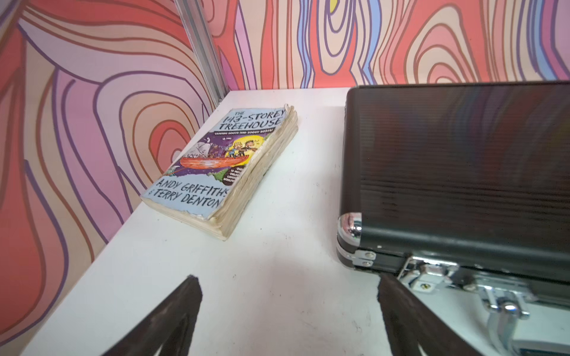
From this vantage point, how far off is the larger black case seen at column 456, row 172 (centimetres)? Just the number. 15.2
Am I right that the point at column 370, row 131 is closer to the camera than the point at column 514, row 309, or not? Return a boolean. false
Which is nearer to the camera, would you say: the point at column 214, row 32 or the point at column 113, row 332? point at column 113, row 332
